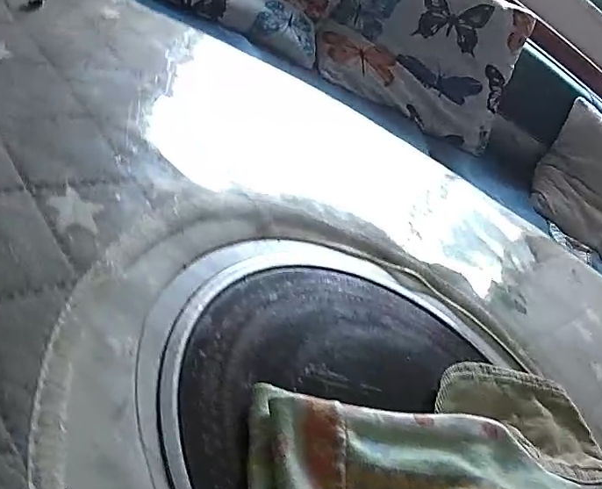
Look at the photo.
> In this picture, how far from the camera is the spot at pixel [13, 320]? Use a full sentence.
The spot at pixel [13, 320] lies at roughly 20.5 cm from the camera.
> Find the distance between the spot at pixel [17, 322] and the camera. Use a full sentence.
As far as I can tell, the spot at pixel [17, 322] is 20.5 cm from the camera.
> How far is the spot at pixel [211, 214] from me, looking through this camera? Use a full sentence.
As far as I can tell, the spot at pixel [211, 214] is 31.7 cm from the camera.
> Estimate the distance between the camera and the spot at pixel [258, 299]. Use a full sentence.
From the viewpoint of this photo, the spot at pixel [258, 299] is 28.9 cm away.
